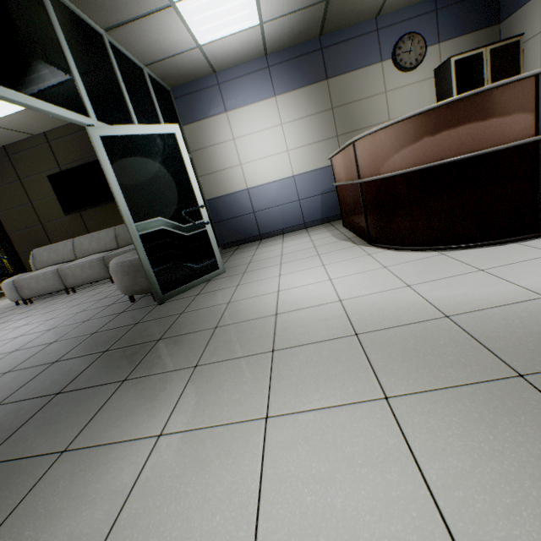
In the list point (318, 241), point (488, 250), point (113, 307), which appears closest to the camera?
point (488, 250)

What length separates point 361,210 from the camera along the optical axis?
3373 millimetres

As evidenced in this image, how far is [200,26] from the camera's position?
12.3ft

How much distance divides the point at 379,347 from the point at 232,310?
137cm

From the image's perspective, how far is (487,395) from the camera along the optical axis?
3.24ft

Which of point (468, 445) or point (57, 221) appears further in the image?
point (57, 221)

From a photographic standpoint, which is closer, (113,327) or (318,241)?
(113,327)

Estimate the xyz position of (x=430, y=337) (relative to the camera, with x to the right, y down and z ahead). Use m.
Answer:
(0.81, 0.34, 1.37)

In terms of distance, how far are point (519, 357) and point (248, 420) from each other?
1.15 metres

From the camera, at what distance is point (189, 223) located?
3473 millimetres

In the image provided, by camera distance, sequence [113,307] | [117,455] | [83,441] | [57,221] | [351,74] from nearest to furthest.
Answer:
[117,455]
[83,441]
[113,307]
[351,74]
[57,221]

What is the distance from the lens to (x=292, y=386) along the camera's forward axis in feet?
4.25

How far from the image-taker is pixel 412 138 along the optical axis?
232cm

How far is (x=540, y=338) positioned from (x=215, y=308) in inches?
86.7

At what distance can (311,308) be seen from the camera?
6.70 ft

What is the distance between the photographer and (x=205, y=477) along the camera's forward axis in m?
0.97

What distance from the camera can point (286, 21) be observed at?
415 cm

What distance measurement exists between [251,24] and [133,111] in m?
2.20

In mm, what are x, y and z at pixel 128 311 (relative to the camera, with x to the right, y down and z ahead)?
(-1738, 500, 3301)

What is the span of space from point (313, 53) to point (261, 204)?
9.43 ft

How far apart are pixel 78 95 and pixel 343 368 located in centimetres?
340

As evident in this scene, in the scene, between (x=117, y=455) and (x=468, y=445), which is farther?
(x=117, y=455)

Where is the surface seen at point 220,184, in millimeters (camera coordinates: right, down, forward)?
(-1064, -1815, 5723)
